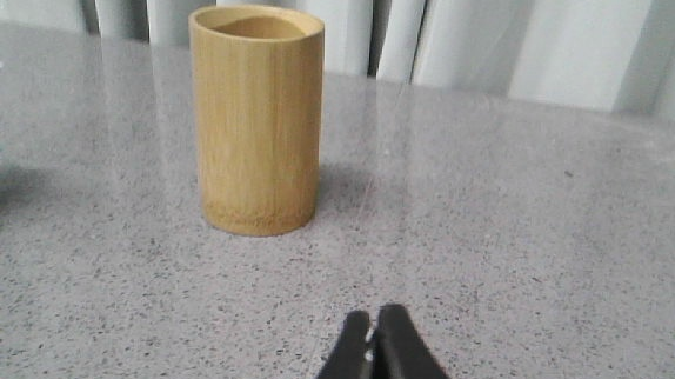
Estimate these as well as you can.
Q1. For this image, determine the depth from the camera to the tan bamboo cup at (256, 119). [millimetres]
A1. 336 millimetres

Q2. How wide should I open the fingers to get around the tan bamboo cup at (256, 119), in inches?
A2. 3.0 inches

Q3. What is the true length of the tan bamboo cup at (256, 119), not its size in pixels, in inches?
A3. 5.9 inches

